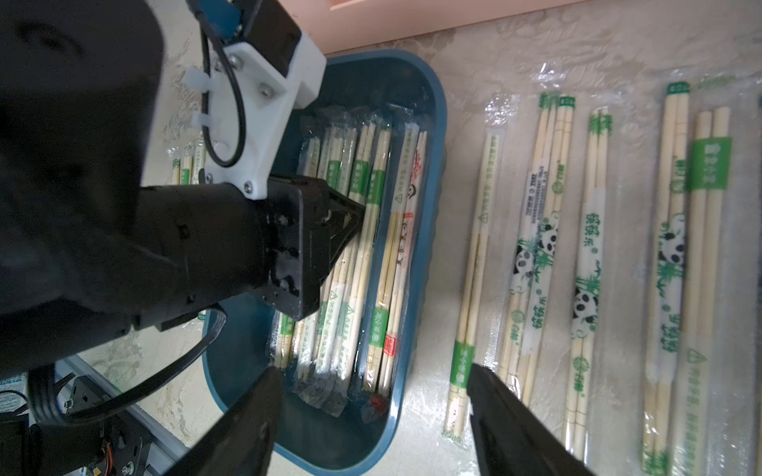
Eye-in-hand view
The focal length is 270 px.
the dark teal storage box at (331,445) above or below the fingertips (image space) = below
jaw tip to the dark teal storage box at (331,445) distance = 10.5 centimetres
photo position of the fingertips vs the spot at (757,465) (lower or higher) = higher
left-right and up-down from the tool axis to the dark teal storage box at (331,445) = left 2.8 centimetres and down 9.6 centimetres
